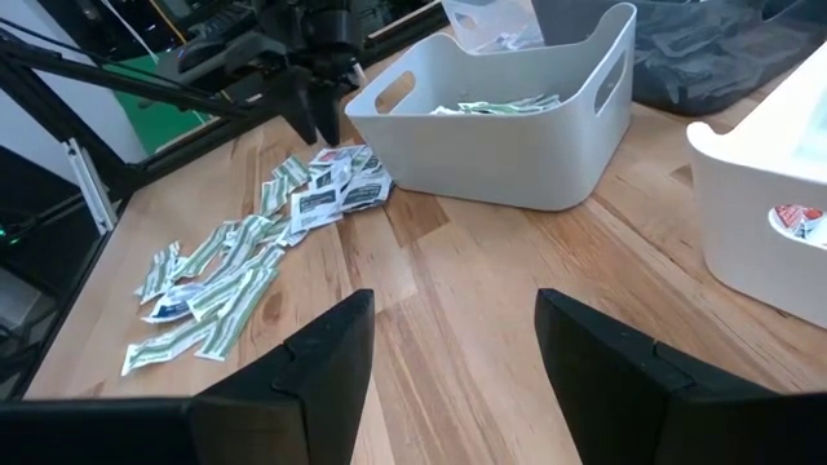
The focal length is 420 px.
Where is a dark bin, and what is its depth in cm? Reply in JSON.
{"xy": [716, 45], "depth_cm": 31.8}
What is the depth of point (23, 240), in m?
0.67
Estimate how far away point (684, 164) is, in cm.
27.1
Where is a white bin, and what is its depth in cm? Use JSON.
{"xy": [521, 160], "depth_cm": 25.8}
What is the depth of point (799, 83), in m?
0.20
